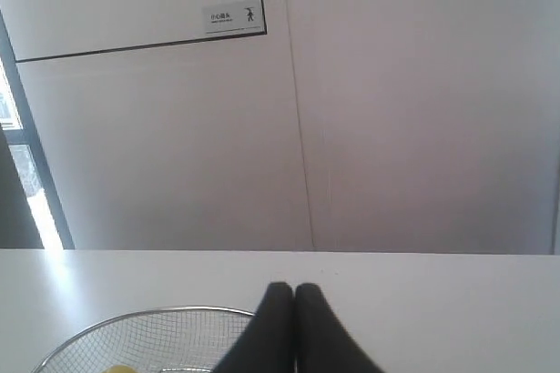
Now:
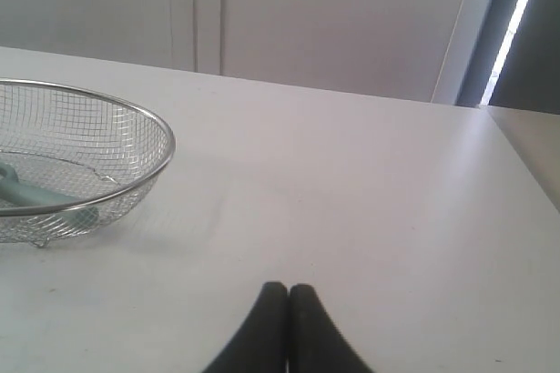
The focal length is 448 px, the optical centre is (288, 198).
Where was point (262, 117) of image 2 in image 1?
[384, 299]
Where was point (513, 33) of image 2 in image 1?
out of view
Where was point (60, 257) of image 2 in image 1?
out of view
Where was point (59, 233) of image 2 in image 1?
out of view
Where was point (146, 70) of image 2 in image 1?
[275, 253]
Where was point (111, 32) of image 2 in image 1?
[241, 205]
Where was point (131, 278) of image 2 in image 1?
out of view
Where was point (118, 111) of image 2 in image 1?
hidden
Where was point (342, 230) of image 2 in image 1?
out of view
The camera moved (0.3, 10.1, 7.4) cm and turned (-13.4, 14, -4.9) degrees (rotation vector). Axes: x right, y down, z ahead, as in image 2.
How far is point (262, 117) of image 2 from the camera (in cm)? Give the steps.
In image 1: (384, 299)
Lens distortion: small
With the camera's turn undone = (384, 299) rotated by (13.4, -14, 4.9) degrees = (268, 194)
Parallax in y = 194 - 117 = 77 px
Pixels from centre = 194 - 198 = -4 px
Depth = (focal length * move down - pixels from centre * move ahead) / parallax = (448 * 10.1 - (-4) * 7.4) / 77 = (4524.8 - (-29.6)) / 77 = 4554.4 / 77 = 59.1 cm
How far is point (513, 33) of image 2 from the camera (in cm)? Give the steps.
In image 1: out of view, so can't triangulate
Estimated depth: about 89.4 cm
